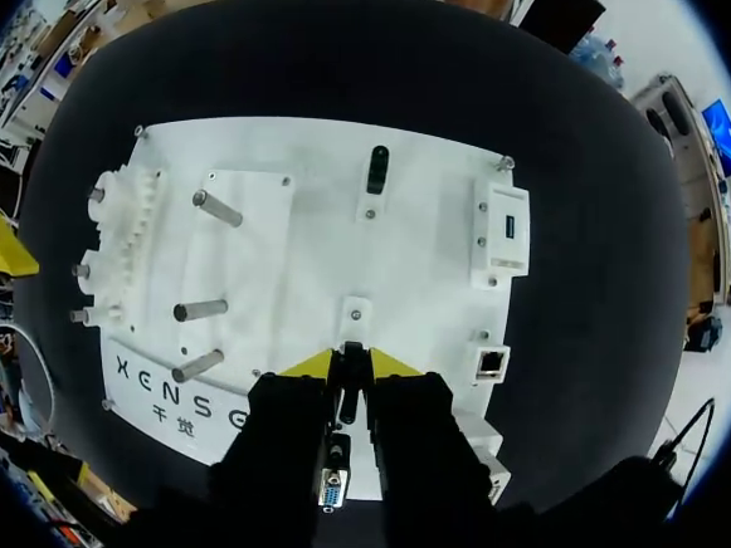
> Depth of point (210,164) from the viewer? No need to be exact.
6 inches.
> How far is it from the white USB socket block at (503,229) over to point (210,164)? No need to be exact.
7 inches.
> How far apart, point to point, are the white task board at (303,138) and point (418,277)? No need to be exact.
4 inches.
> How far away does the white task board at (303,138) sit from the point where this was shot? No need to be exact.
6 inches.
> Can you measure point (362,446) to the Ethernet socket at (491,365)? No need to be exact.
4 inches.
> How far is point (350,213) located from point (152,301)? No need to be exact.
6 inches.
